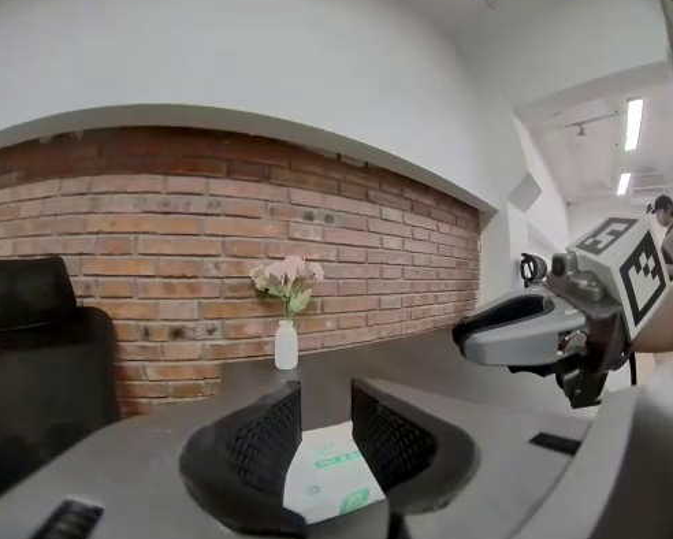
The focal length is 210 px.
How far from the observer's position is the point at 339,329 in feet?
2.294

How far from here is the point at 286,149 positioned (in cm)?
61.3

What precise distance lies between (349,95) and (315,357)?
862 millimetres

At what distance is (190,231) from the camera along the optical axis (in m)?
0.485

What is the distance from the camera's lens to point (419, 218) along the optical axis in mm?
897

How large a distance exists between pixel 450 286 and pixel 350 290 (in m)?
0.623

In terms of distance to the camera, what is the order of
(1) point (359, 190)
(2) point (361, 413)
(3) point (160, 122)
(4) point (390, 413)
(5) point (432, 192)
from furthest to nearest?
1. (5) point (432, 192)
2. (1) point (359, 190)
3. (3) point (160, 122)
4. (2) point (361, 413)
5. (4) point (390, 413)

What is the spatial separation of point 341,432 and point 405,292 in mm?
684

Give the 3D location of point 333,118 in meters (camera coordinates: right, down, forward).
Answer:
(-0.006, -0.454, 0.541)

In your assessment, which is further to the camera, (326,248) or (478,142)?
(478,142)

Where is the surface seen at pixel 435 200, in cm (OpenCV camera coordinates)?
(49.9, -34.8, 96.1)

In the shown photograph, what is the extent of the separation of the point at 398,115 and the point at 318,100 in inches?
13.51

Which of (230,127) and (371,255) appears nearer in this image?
(230,127)

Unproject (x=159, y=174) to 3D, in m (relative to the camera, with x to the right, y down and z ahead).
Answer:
(-0.493, -0.273, 0.436)

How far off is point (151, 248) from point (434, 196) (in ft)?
3.794

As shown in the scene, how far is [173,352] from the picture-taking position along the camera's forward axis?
0.449 meters

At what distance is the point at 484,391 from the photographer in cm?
36.9

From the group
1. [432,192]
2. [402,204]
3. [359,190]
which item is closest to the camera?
[359,190]

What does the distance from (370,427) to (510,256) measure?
1375mm

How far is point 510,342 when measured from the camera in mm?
117

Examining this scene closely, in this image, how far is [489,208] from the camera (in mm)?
1065

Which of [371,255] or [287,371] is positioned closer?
[287,371]

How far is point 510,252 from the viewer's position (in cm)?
100.9
